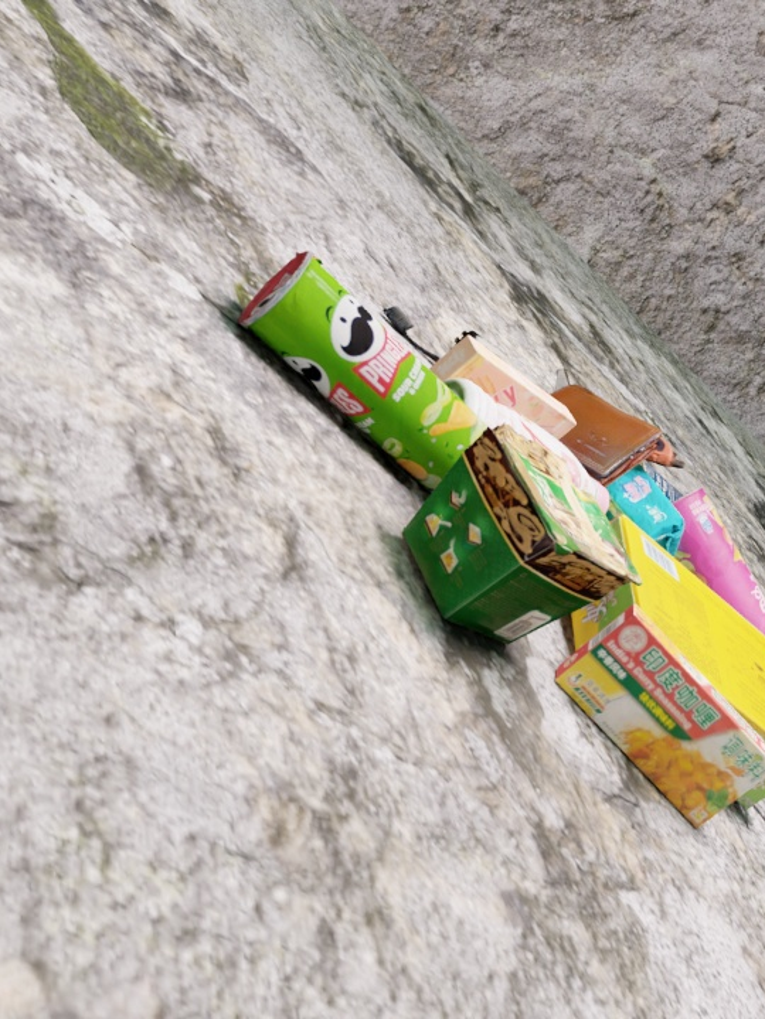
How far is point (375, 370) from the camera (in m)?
0.917
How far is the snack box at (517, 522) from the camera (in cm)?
86.8
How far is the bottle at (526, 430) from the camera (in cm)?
110.1
